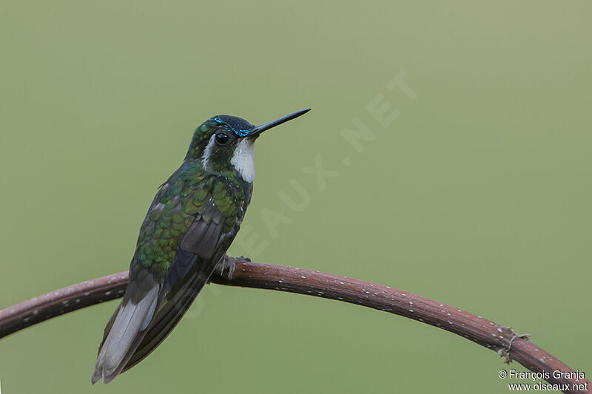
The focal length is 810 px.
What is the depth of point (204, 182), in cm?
25.8
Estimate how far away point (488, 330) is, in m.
0.196
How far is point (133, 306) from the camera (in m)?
0.224
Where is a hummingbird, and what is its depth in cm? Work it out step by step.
Pixel: (184, 239)
Edges: (106, 381), (246, 122)
Span in the image = √((246 − 106)² + (381 − 122)²) = 294 px
Actual span ≈ 8.8 cm
Depth = focal length × actual span / span in the image = 810 × 8.8 / 294 = 24.2 cm
